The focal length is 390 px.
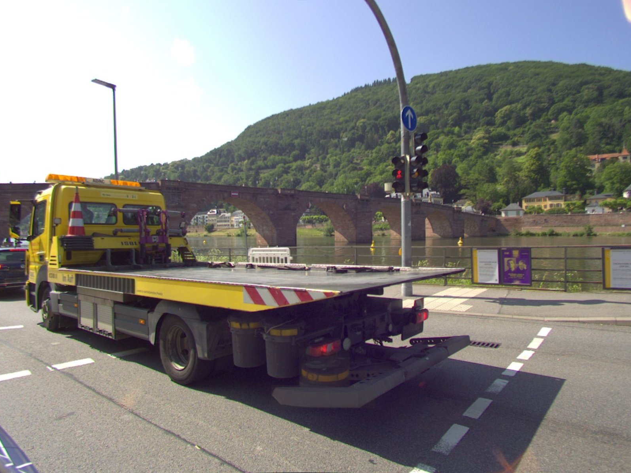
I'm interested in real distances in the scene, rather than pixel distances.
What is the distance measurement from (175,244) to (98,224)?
135 centimetres

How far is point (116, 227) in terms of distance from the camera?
6948mm

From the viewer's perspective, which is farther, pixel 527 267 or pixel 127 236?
pixel 527 267

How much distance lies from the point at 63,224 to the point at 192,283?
2.51 m

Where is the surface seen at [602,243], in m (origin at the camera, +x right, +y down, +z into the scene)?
(6.28, 0.15, 8.84)

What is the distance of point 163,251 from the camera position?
7.32 meters

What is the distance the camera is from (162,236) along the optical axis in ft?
23.6

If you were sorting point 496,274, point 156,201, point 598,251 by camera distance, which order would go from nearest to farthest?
point 156,201 < point 598,251 < point 496,274

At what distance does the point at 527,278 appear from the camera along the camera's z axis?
31.6 feet

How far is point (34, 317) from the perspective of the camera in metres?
7.87

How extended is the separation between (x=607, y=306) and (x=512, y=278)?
2.57 metres

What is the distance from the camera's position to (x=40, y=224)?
7.21 metres

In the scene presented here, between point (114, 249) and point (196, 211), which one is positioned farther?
point (196, 211)

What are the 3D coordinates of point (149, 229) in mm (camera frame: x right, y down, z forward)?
(-2990, -111, 6962)

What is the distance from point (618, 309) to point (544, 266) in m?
2.68

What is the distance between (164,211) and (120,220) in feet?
2.90

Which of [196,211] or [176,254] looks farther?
[196,211]

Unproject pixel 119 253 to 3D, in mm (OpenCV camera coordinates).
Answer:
(-3901, 326, 7697)

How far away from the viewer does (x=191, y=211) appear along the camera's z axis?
773 centimetres

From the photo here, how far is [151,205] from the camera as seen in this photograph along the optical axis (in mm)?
6910

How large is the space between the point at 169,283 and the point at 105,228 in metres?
1.45

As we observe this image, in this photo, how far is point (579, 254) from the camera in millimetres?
9151

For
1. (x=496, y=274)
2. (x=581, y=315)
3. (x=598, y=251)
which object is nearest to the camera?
(x=581, y=315)
